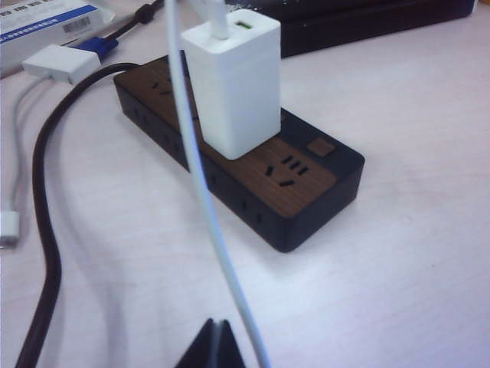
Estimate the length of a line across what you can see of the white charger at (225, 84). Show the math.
Real size ≈ 4.8 cm
Edge pixels: (192, 84), (279, 84)
Size in the image = 279 - 192 = 87 px
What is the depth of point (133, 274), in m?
0.193
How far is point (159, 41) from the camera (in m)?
0.383
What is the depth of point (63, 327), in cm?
17.5
